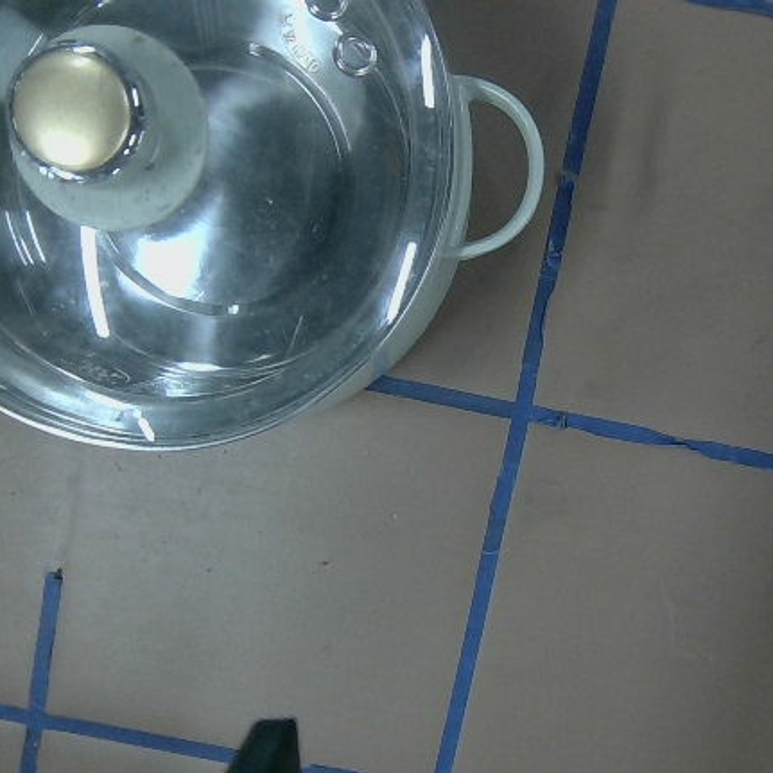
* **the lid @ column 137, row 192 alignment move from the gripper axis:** 13.2 centimetres left, 12.5 centimetres up.
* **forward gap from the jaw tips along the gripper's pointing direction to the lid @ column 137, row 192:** 14.0 centimetres.
